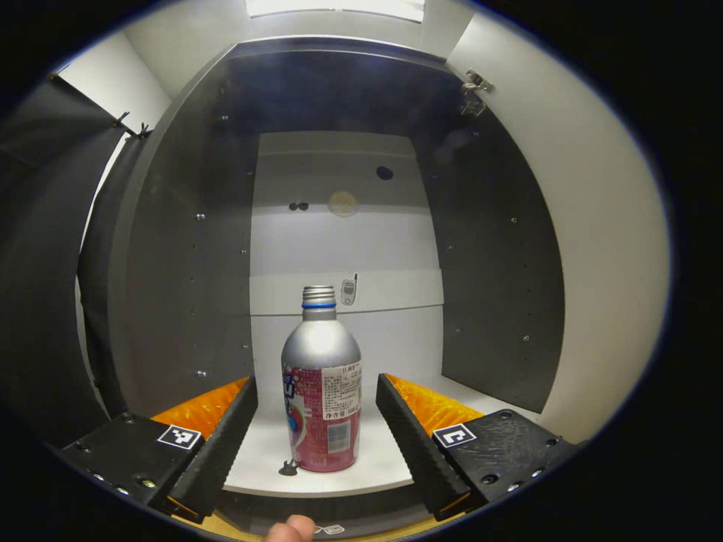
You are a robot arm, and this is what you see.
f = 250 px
From where the picture was taken, the surface at (199, 367) is about 162 mm away.
The camera depth at the bottle near (321, 391) is 141 mm.
Between the surface at (361, 272) and the surface at (323, 313), the nearer to the camera turns out to be the surface at (323, 313).
The camera's distance to the surface at (300, 167) is greater than its distance to the surface at (306, 350) by 281 mm.
